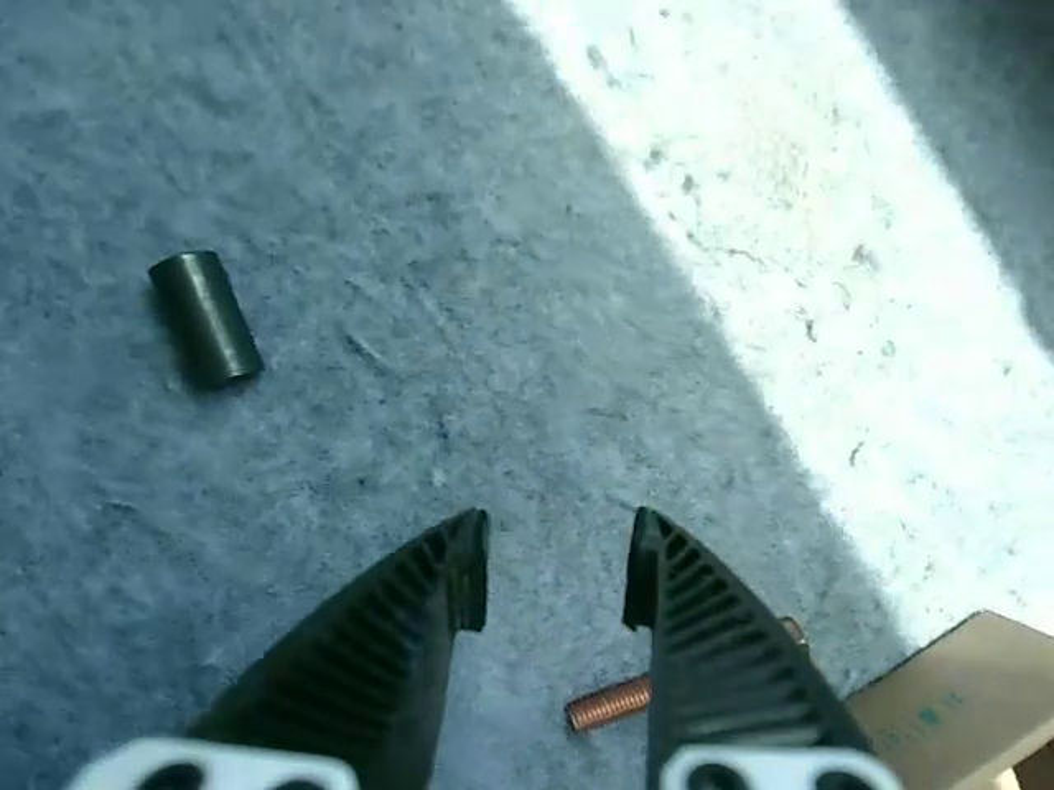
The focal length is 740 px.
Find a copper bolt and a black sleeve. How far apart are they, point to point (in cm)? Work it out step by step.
Copper bolt: at (613, 706), depth: about 22.1 cm
Black sleeve: at (206, 318), depth: about 19.2 cm
Difference in the image plane: about 15.5 cm
Depth difference = 22.1 - 19.2 = 2.9 cm
Total distance = sqrt(difference in the image plane^2 + depth difference^2) = sqrt(15.5^2 + 2.9^2) = 15.8 cm
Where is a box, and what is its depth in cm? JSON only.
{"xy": [972, 693], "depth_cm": 21.6}
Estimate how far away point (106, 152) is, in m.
0.200
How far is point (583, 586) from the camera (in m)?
0.226
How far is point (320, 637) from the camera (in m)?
0.093
